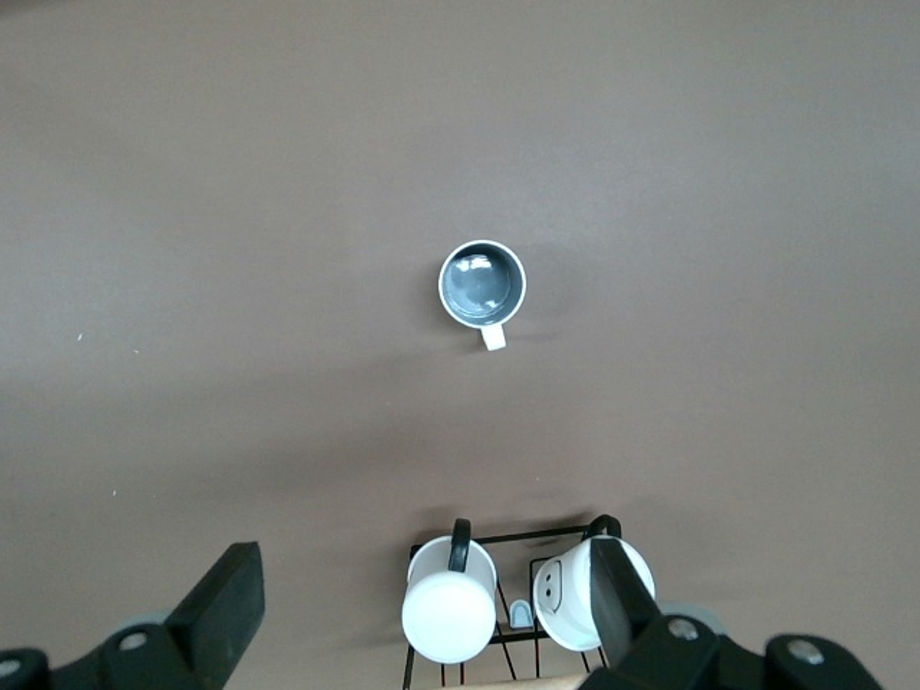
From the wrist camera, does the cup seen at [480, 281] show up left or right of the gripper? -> Right.
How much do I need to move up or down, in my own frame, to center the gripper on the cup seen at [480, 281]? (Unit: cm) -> Up: 8.0 centimetres.
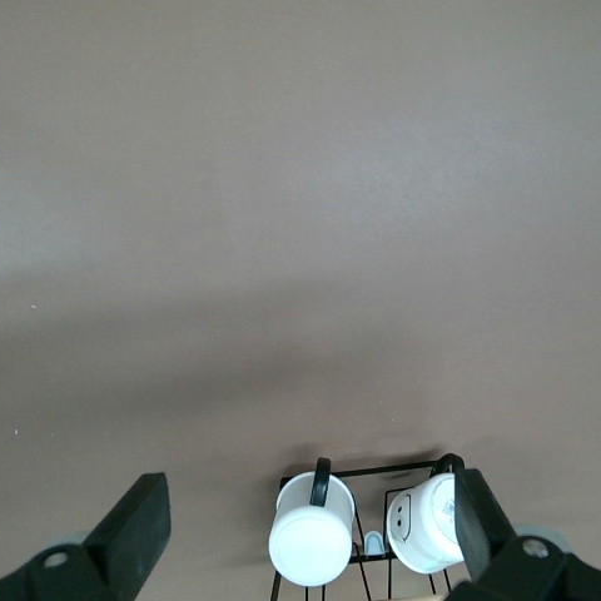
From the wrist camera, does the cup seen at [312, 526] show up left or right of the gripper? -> Left.
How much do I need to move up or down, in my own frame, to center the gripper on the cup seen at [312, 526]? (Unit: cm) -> Down: 20.9 centimetres.
